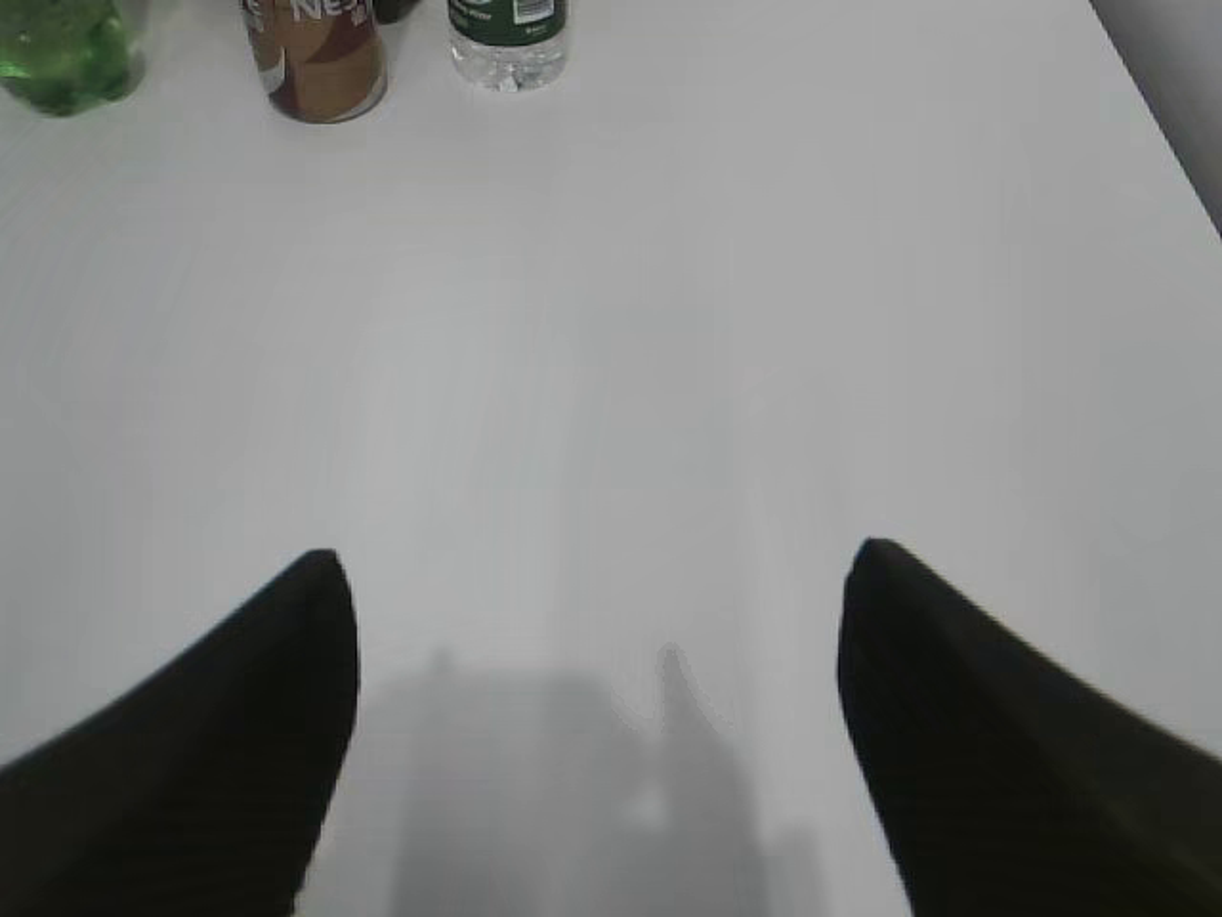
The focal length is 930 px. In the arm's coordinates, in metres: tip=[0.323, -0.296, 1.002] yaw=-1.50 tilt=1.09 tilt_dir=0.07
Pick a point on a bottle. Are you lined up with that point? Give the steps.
Bottle: pixel (506, 42)
Spot straight below the gripper: (597, 855)
Error right in the picture ≈ -0.032 m
Error up in the picture ≈ 0.277 m
Picture right, in the arm's axes = (cos(yaw), sin(yaw)) = (cos(-1.50), sin(-1.50)) = (0.071, -0.997)
Picture up, in the arm's axes = (-sin(yaw), cos(yaw)) = (0.997, 0.071)
Move = error right * picture right + error up * picture up = -0.032 * (0.071, -0.997) + 0.277 * (0.997, 0.071) = (0.274, 0.052) m
Goal = tip + move = (0.323, -0.296) + (0.274, 0.052) = (0.597, -0.244) m
Length of the move = sqrt(0.274^2 + 0.052^2) = 0.279 m
Lined up (within 0.02 m)? 0.279 >= 0.02, so no
